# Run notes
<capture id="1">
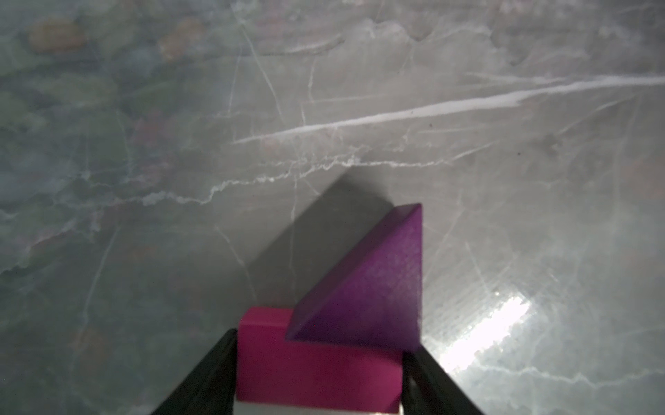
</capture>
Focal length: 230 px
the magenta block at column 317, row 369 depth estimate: 7.9 cm
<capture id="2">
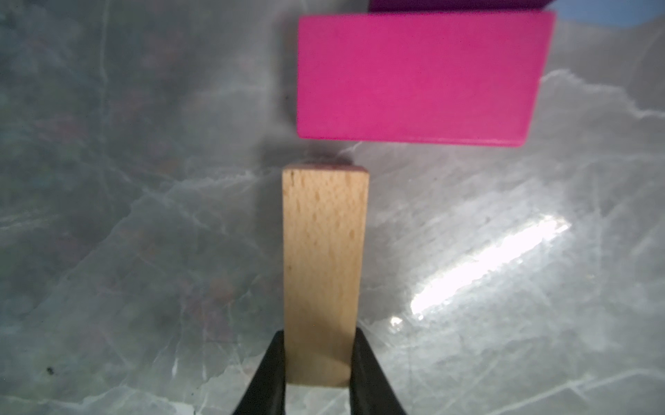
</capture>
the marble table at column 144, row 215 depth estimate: 9.3 cm
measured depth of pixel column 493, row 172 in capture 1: 9.2 cm
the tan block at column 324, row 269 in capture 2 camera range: 7.2 cm
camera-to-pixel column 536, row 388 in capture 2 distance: 8.9 cm
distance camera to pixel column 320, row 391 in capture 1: 7.9 cm
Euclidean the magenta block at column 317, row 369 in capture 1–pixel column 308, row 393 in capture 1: 0.8 cm
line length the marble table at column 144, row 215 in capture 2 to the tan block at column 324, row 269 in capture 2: 7.7 cm
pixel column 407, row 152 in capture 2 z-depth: 7.5 cm
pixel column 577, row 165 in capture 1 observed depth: 9.0 cm
